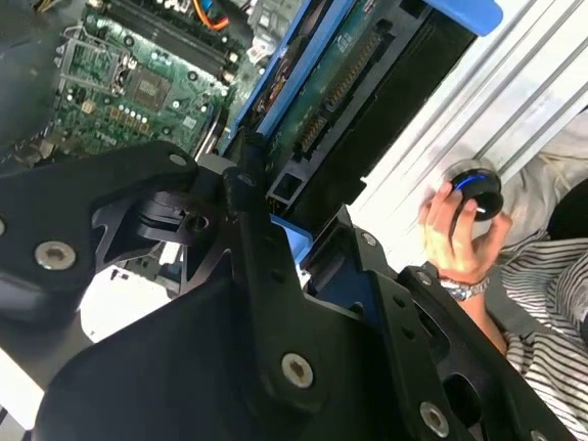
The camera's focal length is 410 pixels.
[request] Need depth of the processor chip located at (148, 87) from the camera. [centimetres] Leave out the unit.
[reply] 45.5
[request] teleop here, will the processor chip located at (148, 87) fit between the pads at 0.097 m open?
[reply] yes
